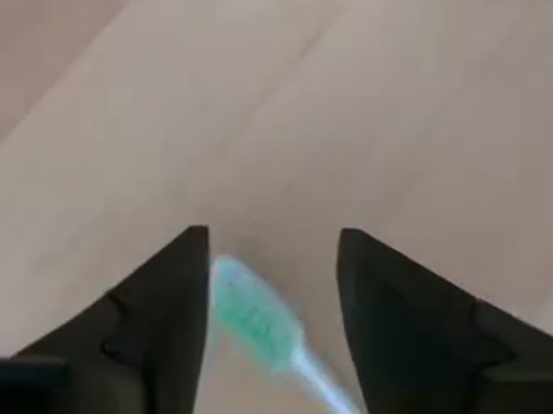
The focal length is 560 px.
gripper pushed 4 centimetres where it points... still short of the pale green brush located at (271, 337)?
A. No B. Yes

A

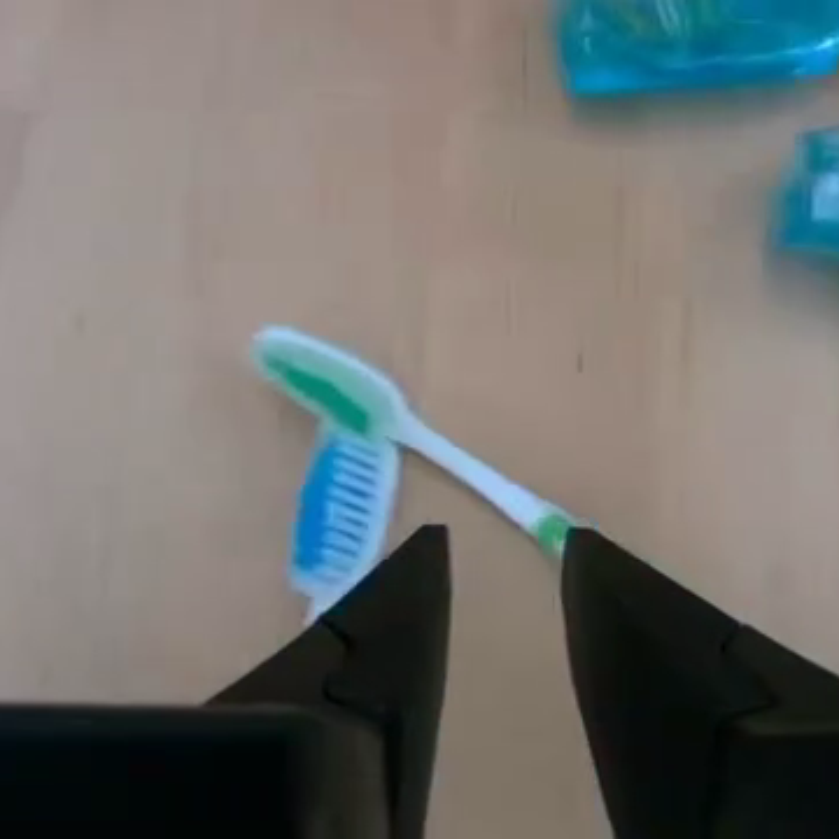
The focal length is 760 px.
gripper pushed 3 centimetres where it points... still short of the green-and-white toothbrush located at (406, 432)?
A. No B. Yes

B

